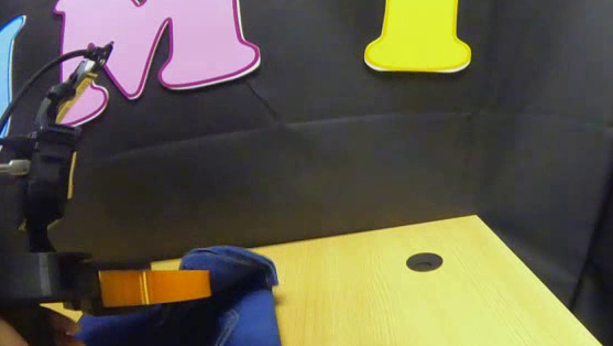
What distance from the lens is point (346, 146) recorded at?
0.552 meters

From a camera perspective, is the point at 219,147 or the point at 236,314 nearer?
the point at 236,314

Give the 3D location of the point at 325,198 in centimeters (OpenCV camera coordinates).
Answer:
(3.1, 4.8, 58.5)

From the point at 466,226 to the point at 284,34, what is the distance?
0.471m

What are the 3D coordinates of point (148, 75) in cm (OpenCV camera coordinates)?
(-25.6, -17.9, 49.6)

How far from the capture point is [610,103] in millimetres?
434

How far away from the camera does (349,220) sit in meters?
0.600

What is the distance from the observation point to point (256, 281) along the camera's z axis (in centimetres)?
43.1

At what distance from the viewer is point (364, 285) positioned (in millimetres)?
452

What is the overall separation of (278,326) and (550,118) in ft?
1.825

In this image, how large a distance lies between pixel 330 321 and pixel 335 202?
245mm

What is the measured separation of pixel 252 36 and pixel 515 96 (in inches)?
16.92

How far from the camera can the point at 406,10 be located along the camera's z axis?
47.6 centimetres

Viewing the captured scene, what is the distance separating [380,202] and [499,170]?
0.729 ft

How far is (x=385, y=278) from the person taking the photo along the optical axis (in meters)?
0.460

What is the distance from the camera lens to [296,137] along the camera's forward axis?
21.43 inches

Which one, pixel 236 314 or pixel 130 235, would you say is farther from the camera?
pixel 130 235

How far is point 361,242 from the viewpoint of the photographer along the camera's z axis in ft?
1.890

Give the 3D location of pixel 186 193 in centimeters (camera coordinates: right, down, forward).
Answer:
(-20.3, 3.0, 57.0)

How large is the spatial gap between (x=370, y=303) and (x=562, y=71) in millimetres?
521
